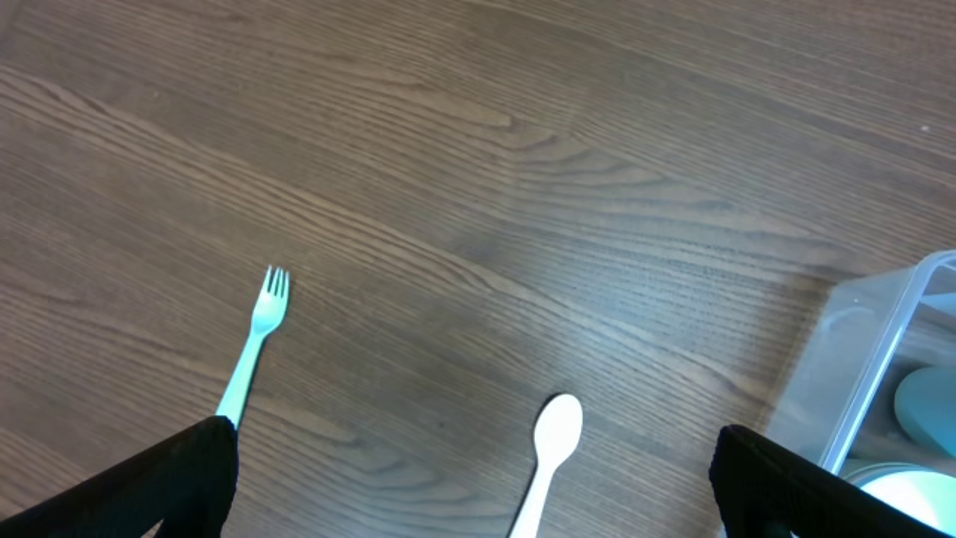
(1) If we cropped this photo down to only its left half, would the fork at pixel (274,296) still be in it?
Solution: yes
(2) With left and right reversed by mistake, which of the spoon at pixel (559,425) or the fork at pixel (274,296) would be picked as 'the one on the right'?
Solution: the fork
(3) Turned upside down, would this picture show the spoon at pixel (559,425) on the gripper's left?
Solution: yes
